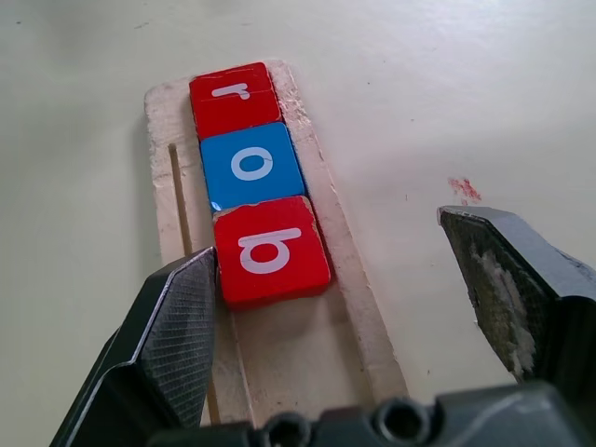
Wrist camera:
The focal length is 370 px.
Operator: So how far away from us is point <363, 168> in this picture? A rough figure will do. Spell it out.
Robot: Fourteen centimetres
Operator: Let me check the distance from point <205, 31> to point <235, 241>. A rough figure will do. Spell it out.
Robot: Twelve centimetres
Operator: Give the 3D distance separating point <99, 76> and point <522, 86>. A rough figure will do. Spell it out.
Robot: Eighteen centimetres
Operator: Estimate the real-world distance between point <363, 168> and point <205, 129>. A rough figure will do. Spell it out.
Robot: Six centimetres
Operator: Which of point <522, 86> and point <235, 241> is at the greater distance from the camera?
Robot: Point <522, 86>
